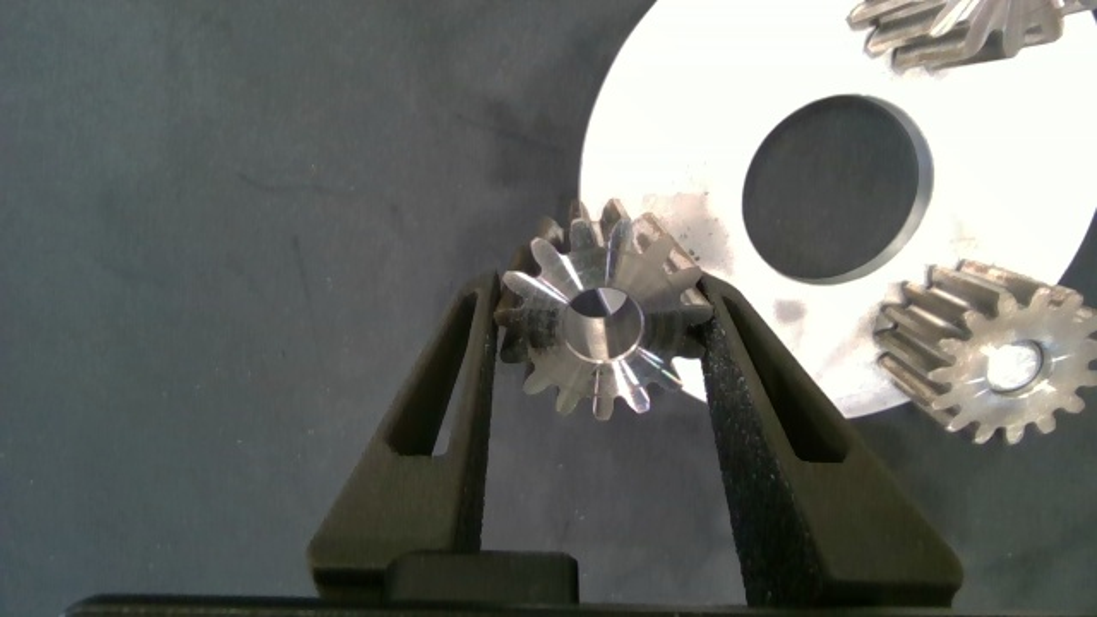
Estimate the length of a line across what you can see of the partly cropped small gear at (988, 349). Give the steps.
Real span ≈ 4.2 cm
Edges: (965, 428), (1011, 273)
Apparent span = √((1011 − 965)² + (428 − 273)²) = 162 px
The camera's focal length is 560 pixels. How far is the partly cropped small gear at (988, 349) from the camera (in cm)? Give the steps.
Depth = focal length × real span ÷ apparent span = 560 × 4.2 ÷ 162 = 14.5 cm
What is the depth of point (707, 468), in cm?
18.9
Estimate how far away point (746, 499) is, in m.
0.091
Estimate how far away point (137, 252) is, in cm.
17.1
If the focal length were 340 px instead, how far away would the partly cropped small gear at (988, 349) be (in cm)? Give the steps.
Depth = focal length × real span ÷ apparent span = 340 × 4.2 ÷ 162 = 8.8 cm
